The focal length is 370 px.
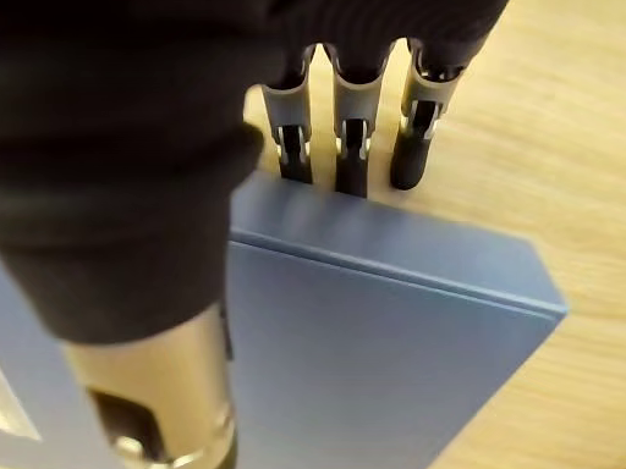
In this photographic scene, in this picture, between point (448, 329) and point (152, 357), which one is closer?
point (152, 357)

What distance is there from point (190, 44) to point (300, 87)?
77mm

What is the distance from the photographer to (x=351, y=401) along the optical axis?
0.500ft

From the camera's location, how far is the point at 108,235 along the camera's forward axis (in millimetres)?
46

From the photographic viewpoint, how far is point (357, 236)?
4.73 inches

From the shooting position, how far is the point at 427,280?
115 millimetres

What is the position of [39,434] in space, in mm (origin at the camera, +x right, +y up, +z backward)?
(-161, -118, -210)

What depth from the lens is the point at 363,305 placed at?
0.120 metres

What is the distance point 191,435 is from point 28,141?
53mm

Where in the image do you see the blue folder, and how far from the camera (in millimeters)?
[394,352], 133 millimeters

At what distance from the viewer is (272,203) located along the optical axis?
14.3 cm

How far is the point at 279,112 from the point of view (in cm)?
12.8

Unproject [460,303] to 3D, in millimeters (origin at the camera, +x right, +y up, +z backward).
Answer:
(48, -22, -119)

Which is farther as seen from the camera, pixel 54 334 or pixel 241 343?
pixel 241 343

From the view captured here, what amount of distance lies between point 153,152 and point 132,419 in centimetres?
4.3

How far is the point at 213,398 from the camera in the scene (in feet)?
0.214

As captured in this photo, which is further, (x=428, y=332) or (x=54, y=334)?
(x=428, y=332)

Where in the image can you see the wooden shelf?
(614, 167)
